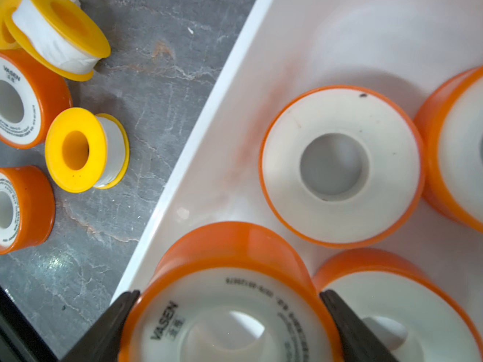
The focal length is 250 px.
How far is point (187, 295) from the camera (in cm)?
7.3
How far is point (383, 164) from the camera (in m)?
0.107
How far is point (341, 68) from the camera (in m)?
0.134
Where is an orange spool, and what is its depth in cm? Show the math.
Pixel: (14, 200)
Endpoints: (11, 168), (17, 249)
Apparent size = sqrt((17 - 11)^2 + (249 - 168)^2) = 81 px
True size: about 6.5 cm
Distance = focal length * true size / apparent size = 250 * 6.5 / 81 = 20.1 cm
